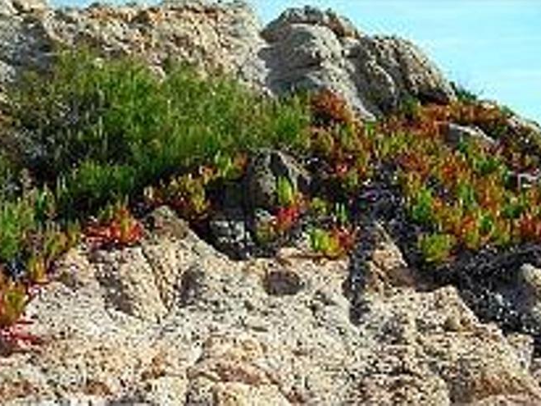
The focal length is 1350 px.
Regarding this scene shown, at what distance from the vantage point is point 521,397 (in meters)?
9.41

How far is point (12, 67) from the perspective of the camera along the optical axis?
16.8 meters

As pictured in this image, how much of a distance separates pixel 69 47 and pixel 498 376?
8660 millimetres

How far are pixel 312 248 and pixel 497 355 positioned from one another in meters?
2.35

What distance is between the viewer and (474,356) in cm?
974

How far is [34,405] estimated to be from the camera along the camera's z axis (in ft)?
28.7

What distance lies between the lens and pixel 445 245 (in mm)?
11718

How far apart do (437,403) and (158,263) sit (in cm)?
288

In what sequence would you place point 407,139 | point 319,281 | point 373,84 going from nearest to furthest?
point 319,281
point 407,139
point 373,84

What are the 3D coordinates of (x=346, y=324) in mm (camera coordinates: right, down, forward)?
(589, 942, 10453)

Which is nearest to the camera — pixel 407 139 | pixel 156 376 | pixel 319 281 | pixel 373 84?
pixel 156 376

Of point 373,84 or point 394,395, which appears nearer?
point 394,395

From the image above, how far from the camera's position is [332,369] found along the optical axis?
961 cm

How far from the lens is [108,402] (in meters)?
8.83

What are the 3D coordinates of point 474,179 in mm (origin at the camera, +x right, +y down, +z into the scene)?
(2214, -258, 14631)

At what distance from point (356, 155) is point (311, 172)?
766mm

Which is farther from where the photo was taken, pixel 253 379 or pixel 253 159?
pixel 253 159

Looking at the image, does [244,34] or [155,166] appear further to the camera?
[244,34]

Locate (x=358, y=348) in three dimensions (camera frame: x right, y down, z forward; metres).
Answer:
(0.66, 1.09, 10.02)

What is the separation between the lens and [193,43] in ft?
62.4

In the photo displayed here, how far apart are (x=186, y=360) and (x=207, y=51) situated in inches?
410

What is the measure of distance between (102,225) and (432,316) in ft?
9.77

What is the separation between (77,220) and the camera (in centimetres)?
1202
